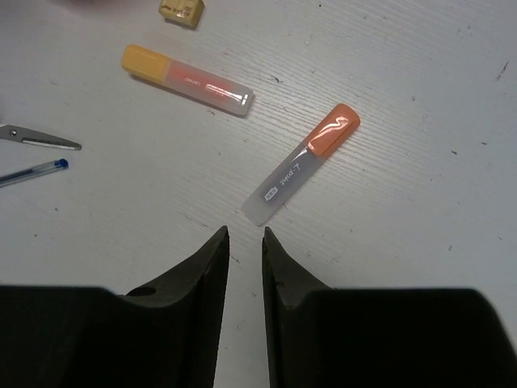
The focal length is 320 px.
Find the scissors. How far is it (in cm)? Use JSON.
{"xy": [10, 132], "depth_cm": 30.4}
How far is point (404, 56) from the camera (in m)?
0.24
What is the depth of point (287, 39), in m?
0.26
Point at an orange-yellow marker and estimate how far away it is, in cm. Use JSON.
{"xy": [342, 121], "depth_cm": 23.9}
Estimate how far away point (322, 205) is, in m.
0.26
